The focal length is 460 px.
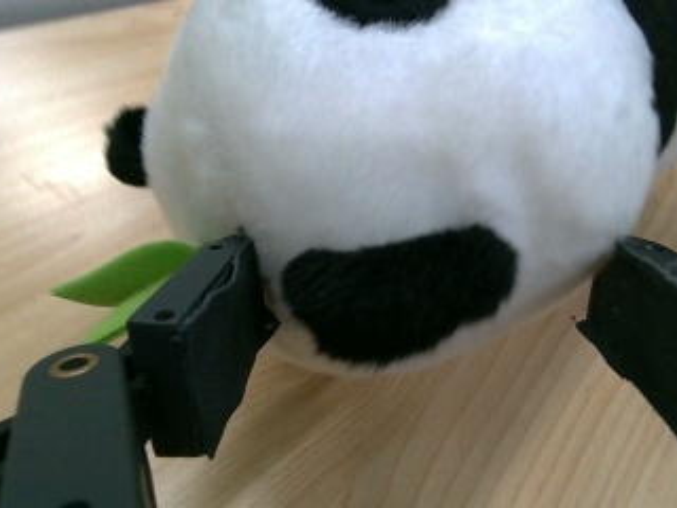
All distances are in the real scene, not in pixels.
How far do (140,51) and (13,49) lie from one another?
2.73 inches

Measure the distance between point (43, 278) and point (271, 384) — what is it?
0.101m

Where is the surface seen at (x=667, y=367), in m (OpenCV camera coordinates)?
(0.053, 0.018, 0.069)

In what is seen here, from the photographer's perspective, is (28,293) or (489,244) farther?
(28,293)

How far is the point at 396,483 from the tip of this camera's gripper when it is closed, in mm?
85

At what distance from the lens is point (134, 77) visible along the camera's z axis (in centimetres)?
29.1

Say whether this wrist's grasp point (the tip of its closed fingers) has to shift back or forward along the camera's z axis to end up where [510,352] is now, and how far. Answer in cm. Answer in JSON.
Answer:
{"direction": "forward", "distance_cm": 7.9}

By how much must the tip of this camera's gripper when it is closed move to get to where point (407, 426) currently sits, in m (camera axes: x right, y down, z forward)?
(0.005, 0.060, 0.054)

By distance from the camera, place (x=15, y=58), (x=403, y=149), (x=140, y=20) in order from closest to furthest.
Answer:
(x=403, y=149), (x=15, y=58), (x=140, y=20)

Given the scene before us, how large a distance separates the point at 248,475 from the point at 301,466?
17 millimetres

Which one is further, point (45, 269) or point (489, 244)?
point (45, 269)

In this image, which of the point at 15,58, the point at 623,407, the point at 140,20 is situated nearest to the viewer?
the point at 623,407

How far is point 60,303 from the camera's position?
185mm

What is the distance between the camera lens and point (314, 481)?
0.492ft

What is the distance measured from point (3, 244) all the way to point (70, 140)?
2.81 inches

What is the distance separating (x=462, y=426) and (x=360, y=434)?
0.038 meters

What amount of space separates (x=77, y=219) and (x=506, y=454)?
20.3cm

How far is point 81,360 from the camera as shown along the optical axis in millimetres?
69

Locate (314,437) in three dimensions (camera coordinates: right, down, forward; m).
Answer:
(-0.008, 0.063, 0.159)

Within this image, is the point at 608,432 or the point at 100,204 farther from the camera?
the point at 100,204

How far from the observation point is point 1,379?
16.4 cm

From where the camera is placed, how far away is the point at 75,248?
202 mm

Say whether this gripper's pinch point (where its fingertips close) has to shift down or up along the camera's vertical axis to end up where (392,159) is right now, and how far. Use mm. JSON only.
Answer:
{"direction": "up", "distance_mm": 18}

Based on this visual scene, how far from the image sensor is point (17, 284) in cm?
18.9

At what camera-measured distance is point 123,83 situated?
0.285 m

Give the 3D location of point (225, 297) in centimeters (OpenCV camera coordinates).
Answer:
(-1.9, 0.7, 8.0)

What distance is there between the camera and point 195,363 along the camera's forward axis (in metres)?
0.070
